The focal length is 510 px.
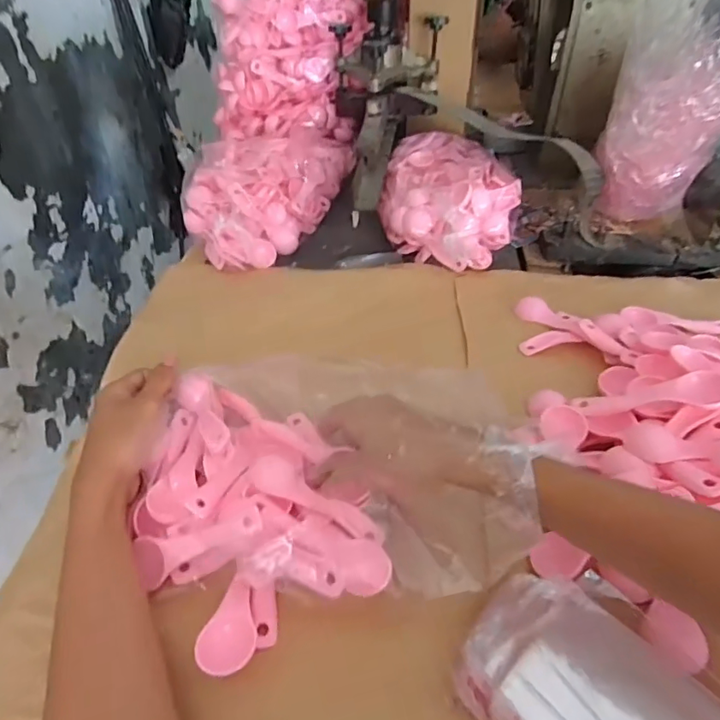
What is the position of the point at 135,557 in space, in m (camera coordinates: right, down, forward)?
(-0.157, 0.138, 0.358)

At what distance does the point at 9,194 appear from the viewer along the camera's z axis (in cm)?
91.6

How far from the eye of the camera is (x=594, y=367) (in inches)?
19.42

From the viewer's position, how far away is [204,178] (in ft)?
2.160

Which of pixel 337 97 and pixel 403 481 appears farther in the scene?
pixel 337 97

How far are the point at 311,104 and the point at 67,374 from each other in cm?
75.5

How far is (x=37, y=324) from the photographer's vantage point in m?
1.002

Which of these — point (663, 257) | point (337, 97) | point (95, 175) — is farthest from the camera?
point (95, 175)

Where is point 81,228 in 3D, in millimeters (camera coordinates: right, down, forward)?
(-604, -285, 1108)

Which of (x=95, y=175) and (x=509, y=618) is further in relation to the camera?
(x=95, y=175)

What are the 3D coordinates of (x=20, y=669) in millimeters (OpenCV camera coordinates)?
(-214, 195, 324)

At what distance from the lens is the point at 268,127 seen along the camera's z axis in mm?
876

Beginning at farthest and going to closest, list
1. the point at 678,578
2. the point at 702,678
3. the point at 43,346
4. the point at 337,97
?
the point at 43,346 → the point at 337,97 → the point at 702,678 → the point at 678,578

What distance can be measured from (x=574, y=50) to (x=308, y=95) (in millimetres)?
423

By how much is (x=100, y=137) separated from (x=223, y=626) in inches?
45.97

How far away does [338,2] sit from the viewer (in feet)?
2.637

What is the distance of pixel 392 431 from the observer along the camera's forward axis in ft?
1.061

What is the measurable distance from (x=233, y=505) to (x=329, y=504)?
69 millimetres

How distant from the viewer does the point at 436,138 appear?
74.5 centimetres

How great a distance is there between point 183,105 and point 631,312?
1438mm

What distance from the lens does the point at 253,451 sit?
0.417 metres

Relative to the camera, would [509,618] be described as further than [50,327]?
No

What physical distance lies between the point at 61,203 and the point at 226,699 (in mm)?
1038
